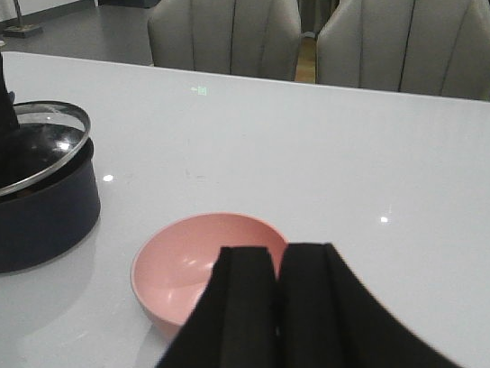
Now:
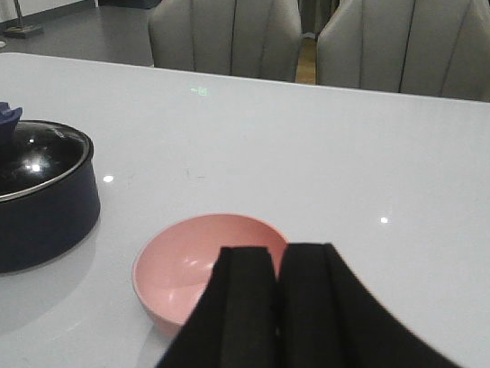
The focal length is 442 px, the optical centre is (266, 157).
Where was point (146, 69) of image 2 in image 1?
[146, 69]
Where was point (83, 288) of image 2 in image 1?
[82, 288]
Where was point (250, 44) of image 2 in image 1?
[250, 43]
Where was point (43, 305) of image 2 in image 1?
[42, 305]
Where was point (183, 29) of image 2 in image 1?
[182, 28]
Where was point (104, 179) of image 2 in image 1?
[104, 178]
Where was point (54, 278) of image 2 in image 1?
[53, 278]
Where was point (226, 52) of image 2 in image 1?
[226, 52]
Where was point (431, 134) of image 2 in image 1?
[431, 134]
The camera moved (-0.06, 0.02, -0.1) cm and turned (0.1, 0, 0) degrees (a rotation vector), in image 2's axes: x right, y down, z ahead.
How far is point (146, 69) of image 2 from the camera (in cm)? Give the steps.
Match in image 1: (146, 69)
Lens distortion: small
Without the rotation = (146, 69) rotated by (-0.1, 0, 0) degrees = (146, 70)
Shift in y = 70 - 69 = 1 px, too small to triangulate
Depth ~ 97.6 cm
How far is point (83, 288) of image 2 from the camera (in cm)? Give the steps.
Match in image 1: (82, 288)
Lens distortion: small
Without the rotation = (82, 288) rotated by (-0.1, 0, 0) degrees = (82, 289)
Shift in x = 82 - 83 = -1 px, too small to triangulate
Depth ~ 42.1 cm
